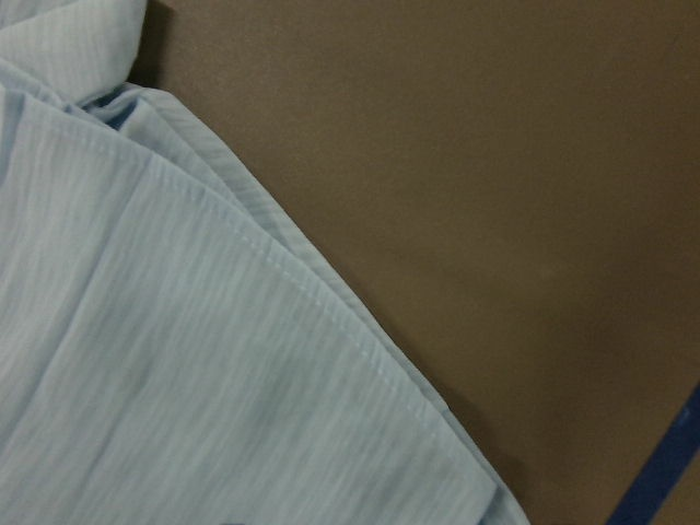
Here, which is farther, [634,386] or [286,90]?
[286,90]

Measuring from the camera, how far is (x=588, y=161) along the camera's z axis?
0.532 feet

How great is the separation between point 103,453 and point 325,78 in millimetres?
153

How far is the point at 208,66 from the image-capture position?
0.609 feet

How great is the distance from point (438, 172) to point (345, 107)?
4.0 cm

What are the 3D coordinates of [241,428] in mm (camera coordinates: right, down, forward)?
(-37, 56, 170)

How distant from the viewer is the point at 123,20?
0.592 feet

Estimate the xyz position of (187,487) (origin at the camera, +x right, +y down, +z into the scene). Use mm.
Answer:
(-55, 77, 171)

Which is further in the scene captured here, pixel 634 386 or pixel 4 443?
pixel 4 443

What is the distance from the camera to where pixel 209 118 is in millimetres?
184

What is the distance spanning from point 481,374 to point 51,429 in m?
0.151

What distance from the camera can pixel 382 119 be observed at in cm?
17.4

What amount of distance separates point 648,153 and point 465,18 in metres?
0.075

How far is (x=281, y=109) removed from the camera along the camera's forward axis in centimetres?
18.0

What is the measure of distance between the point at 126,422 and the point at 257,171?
0.326ft

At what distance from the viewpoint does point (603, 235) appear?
160 millimetres

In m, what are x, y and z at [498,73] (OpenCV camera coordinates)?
(0.049, -0.063, 0.169)

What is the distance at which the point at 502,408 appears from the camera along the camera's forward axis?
0.528 ft

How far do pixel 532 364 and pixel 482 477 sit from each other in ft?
0.124

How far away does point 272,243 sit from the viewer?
173 mm
